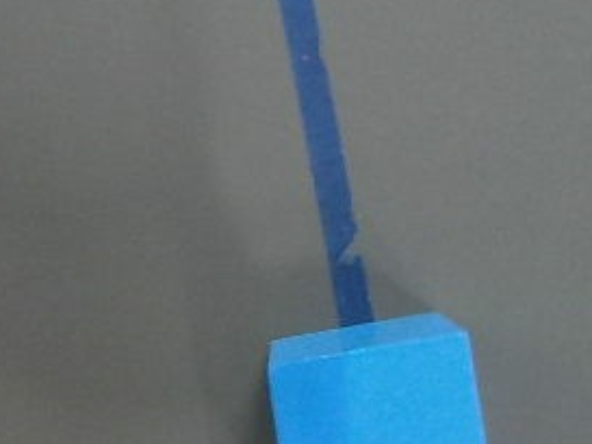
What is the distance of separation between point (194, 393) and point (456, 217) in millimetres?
90

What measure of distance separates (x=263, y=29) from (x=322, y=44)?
0.058ft

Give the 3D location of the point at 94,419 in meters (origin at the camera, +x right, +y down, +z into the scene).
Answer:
(-0.057, 0.055, 0.293)

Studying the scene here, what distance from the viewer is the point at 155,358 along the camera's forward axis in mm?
293

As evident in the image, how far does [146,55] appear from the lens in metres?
0.29

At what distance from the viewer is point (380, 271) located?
29.3cm

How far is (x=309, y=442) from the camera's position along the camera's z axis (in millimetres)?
242

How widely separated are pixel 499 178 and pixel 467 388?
7.4 centimetres

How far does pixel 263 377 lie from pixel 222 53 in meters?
0.09

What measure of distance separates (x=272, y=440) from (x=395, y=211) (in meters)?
0.07

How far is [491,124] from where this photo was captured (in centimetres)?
29.2

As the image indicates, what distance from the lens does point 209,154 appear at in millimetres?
292

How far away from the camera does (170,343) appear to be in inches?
11.53

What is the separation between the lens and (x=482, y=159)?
0.29 m

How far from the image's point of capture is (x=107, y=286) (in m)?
0.29

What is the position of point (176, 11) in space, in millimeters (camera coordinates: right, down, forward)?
(-35, -61, 291)

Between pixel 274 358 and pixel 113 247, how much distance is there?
6.4cm

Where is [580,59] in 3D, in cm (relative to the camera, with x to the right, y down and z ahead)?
(8.4, -4.8, 29.1)
